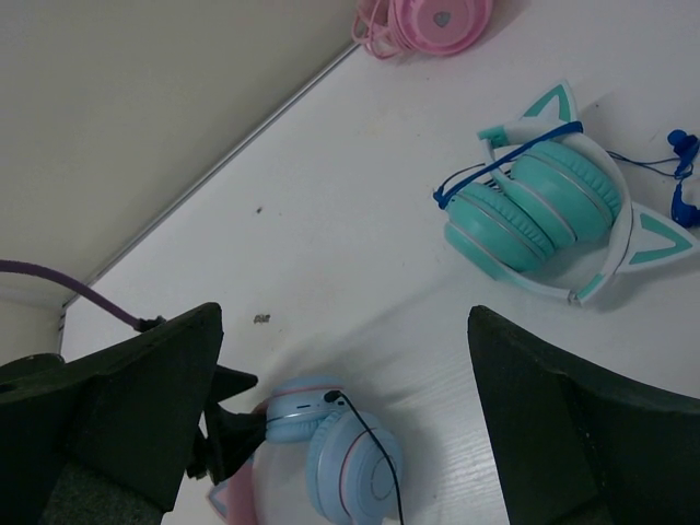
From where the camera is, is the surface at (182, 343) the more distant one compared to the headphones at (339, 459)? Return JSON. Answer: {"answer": false}
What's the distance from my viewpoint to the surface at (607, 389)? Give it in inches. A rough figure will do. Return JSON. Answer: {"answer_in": 3}
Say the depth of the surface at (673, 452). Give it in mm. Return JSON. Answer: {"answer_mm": 52}
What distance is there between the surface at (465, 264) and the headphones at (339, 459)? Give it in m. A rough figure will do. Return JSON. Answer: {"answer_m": 0.20}
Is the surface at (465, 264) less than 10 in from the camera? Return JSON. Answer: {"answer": false}
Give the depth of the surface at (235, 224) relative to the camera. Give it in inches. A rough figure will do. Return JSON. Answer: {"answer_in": 25}
